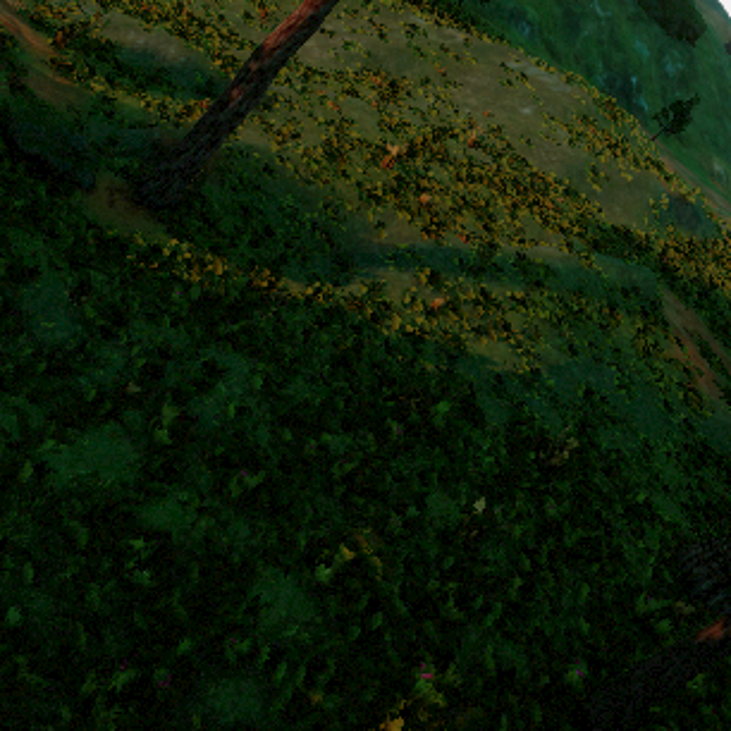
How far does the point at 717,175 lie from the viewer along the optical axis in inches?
1862

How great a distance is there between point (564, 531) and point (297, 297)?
22.1ft

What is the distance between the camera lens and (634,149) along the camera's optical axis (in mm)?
30858

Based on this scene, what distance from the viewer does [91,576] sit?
9.21 m

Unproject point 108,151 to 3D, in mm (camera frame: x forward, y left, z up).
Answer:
(16215, 5376, 4598)

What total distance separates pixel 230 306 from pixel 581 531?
282 inches

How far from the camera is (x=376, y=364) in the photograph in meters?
14.9

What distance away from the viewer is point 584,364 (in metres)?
17.7

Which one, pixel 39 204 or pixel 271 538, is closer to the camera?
pixel 271 538

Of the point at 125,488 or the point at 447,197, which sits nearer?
the point at 125,488

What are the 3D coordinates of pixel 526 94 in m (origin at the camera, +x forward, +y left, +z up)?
(28.59, -6.43, 10.80)

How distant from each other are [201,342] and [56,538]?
448 cm

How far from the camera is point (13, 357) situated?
37.8 feet

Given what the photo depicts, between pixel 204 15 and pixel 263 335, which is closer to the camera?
pixel 263 335

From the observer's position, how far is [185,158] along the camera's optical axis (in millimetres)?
15148

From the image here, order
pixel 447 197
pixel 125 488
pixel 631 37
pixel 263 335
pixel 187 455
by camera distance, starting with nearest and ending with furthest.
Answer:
pixel 125 488 < pixel 187 455 < pixel 263 335 < pixel 447 197 < pixel 631 37

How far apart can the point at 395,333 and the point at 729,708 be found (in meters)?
8.59

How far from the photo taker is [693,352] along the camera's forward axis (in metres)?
21.2

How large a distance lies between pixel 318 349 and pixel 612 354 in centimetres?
785

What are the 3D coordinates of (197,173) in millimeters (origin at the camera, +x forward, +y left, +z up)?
(15595, 3401, 4002)

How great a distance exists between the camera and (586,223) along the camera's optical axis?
24075 mm

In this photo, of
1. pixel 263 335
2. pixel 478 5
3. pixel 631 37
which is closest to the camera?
pixel 263 335

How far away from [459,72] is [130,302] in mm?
20689
